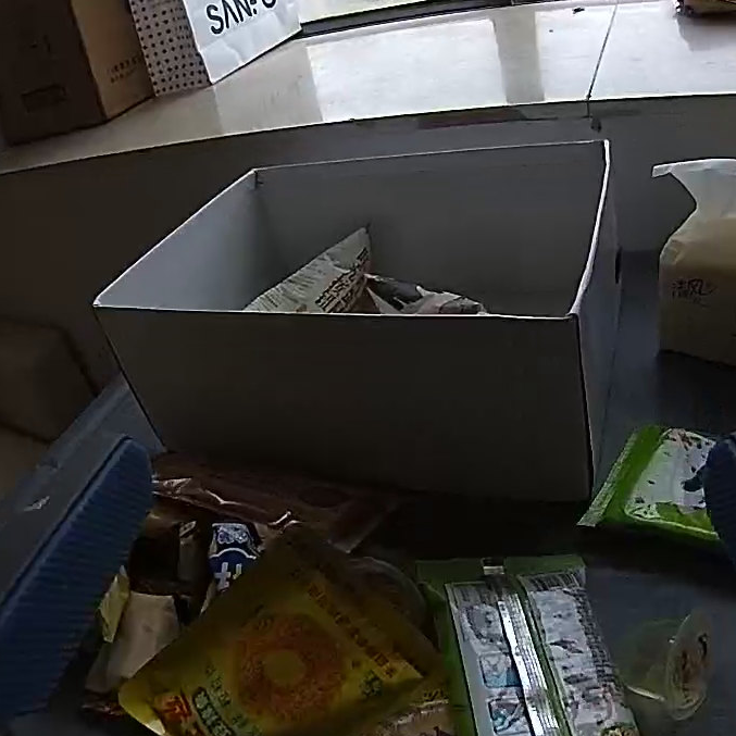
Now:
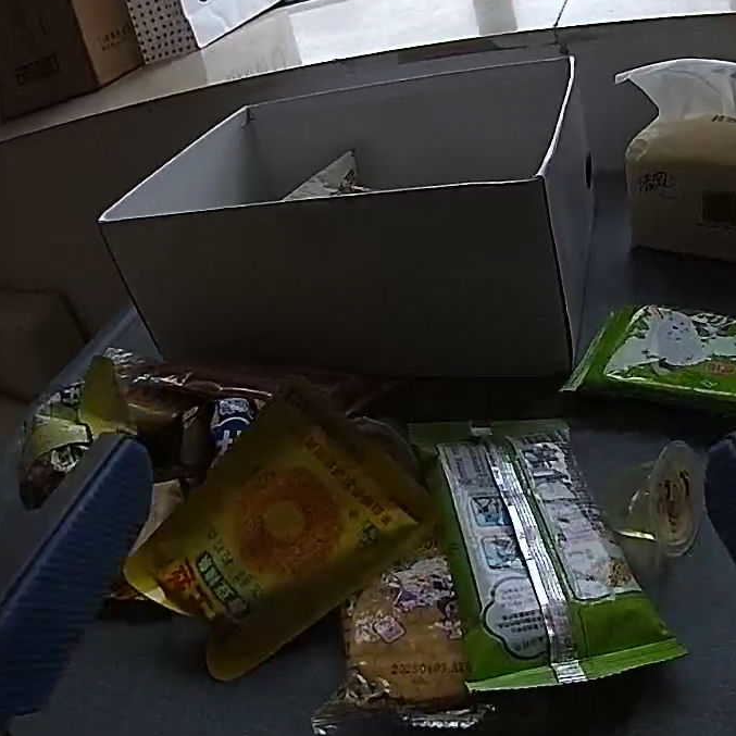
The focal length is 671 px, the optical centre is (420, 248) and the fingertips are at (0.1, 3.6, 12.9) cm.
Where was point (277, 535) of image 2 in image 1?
[277, 682]
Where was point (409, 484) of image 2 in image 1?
[415, 635]
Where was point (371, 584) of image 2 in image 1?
[372, 733]
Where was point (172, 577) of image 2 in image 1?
[167, 708]
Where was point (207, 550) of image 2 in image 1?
[203, 687]
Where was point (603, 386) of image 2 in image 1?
[624, 524]
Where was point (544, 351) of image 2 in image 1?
[563, 479]
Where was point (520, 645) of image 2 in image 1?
out of view
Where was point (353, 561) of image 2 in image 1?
[355, 710]
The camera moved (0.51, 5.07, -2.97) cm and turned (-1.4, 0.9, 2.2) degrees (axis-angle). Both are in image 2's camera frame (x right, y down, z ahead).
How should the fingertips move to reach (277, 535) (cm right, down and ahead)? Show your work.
In image 1: (277, 682)
Lens distortion: too large to triangulate
Estimated depth ≈ 25.6 cm
Right of the camera ≈ -6.0 cm
Down from the camera ≈ 11.9 cm
Offset = (right, down, depth) - fingertips = (-6.0, 11.9, 25.6) - (0.1, 3.6, 12.9) = (-6.1, 8.3, 12.7) cm
Is that point where the fingertips would close? no
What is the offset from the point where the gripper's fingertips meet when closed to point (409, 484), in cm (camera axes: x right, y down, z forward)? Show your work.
In image 1: (415, 635)
Lens distortion: too large to triangulate
Estimated depth ≈ 26.6 cm
Right of the camera ≈ -0.5 cm
Down from the camera ≈ 9.8 cm
Offset = (right, down, depth) - fingertips = (-0.5, 9.8, 26.6) - (0.1, 3.6, 12.9) = (-0.6, 6.2, 13.7) cm
Is that point where the fingertips would close? no
